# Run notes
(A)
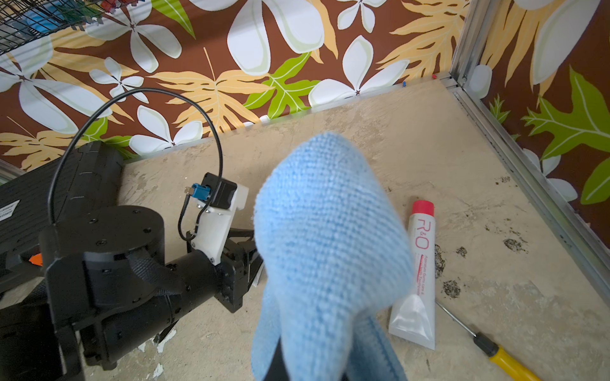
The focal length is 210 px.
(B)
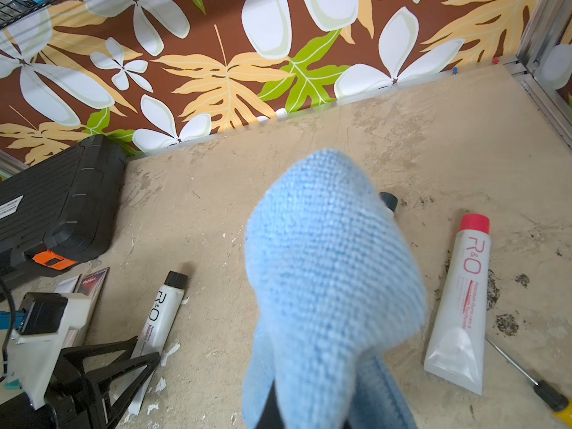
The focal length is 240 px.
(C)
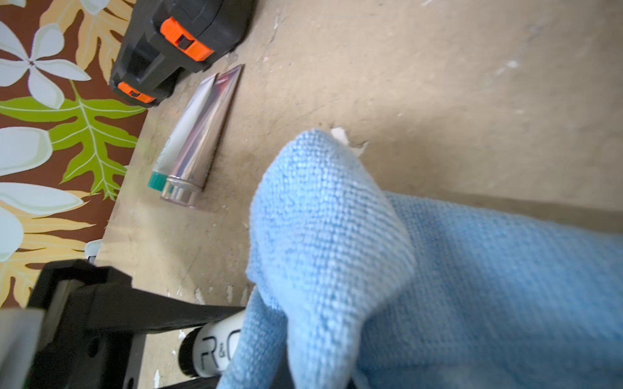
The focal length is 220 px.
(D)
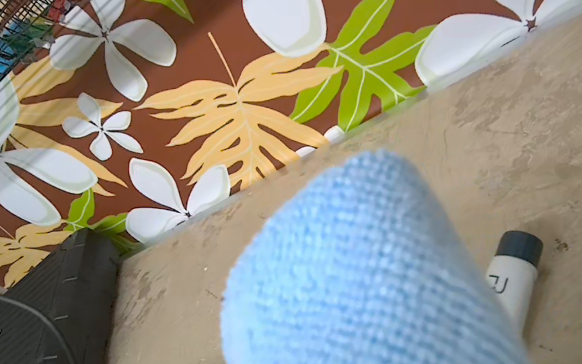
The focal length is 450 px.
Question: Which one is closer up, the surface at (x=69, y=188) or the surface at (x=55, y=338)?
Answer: surface at (x=55, y=338)

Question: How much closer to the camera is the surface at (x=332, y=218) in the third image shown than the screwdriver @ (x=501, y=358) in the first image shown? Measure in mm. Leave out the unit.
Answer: 150

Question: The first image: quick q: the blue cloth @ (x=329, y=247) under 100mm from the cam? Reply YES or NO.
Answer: YES

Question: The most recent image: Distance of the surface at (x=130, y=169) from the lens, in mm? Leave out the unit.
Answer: 667

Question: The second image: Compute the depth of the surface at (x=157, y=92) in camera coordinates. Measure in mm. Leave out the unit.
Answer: 511

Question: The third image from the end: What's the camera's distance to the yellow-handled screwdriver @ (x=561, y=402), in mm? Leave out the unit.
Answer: 181

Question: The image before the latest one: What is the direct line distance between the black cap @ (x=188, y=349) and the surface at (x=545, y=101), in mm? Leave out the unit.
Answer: 212

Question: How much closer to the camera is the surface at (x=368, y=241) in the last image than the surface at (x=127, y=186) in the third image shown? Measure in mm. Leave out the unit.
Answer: 411

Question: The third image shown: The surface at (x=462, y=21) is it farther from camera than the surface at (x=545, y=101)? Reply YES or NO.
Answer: YES

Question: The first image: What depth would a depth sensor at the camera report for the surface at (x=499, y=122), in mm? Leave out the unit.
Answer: 419

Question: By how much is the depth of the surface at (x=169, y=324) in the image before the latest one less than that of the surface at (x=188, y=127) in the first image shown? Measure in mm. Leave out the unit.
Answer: 433

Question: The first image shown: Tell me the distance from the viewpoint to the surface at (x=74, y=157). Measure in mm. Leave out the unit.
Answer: 499

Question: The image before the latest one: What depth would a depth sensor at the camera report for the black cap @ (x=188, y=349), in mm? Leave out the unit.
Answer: 135

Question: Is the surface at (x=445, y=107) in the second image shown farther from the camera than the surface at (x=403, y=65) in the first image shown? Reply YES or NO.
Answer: NO

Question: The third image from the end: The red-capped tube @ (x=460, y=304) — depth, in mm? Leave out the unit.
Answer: 231

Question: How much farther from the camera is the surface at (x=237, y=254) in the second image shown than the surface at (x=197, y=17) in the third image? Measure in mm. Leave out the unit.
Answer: 145

